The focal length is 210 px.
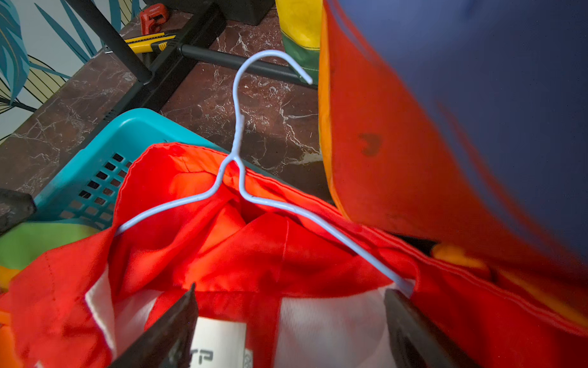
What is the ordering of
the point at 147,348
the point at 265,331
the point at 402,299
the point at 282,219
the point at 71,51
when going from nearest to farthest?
the point at 147,348, the point at 402,299, the point at 265,331, the point at 282,219, the point at 71,51

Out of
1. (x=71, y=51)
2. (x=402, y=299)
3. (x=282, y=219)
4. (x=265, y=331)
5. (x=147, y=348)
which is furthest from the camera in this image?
(x=71, y=51)

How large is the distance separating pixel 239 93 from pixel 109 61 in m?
0.332

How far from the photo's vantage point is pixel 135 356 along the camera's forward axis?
6.2cm

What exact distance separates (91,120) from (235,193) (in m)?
0.400

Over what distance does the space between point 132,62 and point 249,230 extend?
0.337 meters

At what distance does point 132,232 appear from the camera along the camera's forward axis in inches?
5.69

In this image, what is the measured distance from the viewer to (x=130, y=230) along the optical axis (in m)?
0.143

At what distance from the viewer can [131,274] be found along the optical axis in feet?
0.439

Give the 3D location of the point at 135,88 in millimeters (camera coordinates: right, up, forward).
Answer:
(-248, 138, 327)

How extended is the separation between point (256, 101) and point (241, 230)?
0.251m

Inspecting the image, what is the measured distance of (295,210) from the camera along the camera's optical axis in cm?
13.2

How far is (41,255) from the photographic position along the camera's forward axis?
0.419 feet

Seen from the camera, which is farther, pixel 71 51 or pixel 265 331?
pixel 71 51

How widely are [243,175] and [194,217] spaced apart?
0.048 m

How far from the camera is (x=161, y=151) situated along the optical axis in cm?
18.2

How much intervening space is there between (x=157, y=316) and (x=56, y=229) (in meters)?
0.127

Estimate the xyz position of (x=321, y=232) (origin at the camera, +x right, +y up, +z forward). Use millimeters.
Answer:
(17, -28, 134)

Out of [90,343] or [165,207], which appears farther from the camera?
[165,207]

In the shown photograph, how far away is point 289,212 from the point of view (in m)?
0.137

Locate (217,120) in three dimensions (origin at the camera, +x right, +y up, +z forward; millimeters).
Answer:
(-120, 92, 331)

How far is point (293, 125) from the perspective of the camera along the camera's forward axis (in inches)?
12.03

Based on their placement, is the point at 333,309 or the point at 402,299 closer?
the point at 402,299
